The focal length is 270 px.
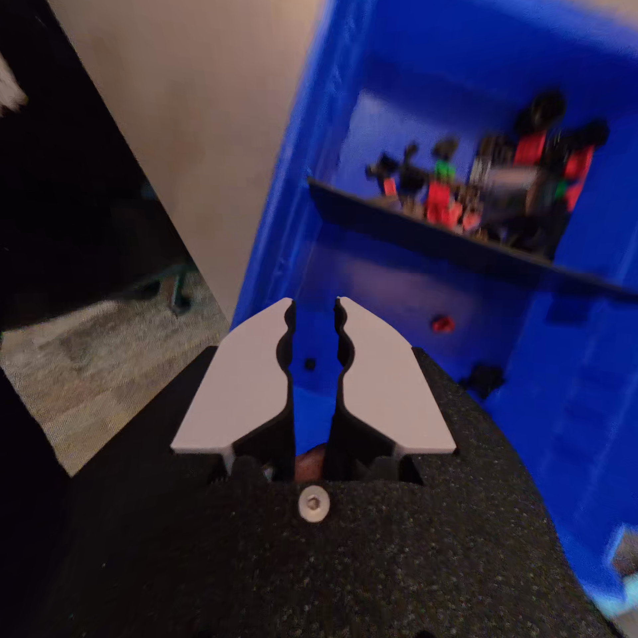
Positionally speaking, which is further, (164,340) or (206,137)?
(164,340)

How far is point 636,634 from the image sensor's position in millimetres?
981

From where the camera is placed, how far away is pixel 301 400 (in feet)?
0.678

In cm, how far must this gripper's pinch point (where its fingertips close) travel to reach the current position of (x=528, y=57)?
21.3

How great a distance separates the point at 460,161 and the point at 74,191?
1.092 ft

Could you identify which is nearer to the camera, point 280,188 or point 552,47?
point 280,188

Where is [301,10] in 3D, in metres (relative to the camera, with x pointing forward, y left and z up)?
(0.199, 0.013, 0.229)

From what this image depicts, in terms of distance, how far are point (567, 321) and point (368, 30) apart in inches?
9.32

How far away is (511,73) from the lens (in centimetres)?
18.5

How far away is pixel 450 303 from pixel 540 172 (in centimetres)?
11.6

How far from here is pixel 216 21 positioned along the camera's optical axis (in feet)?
0.655

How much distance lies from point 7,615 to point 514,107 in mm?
474

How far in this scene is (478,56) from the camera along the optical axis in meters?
0.180

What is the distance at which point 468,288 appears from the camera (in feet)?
0.703

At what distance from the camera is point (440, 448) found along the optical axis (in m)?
0.064

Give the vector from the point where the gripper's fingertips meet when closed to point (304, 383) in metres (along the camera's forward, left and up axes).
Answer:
(0.077, 0.010, -0.062)

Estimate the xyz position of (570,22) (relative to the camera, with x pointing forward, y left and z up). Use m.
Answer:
(0.152, -0.143, 0.169)

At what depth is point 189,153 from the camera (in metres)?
0.209

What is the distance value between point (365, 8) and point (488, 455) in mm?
226

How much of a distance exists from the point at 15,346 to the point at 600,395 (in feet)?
4.711

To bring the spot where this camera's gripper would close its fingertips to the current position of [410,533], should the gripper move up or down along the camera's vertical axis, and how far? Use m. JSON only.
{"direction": "down", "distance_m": 0.046}

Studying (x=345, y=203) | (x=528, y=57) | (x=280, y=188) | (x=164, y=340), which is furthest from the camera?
(x=164, y=340)

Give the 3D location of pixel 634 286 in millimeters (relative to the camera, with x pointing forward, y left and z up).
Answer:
(161, -189, 19)

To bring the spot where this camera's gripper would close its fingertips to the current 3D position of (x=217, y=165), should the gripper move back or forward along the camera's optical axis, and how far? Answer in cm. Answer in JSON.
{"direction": "forward", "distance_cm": 6.5}

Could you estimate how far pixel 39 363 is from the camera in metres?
0.930

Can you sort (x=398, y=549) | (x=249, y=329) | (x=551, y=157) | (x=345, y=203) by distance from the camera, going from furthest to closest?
(x=551, y=157)
(x=345, y=203)
(x=249, y=329)
(x=398, y=549)

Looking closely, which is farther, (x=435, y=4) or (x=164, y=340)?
(x=164, y=340)
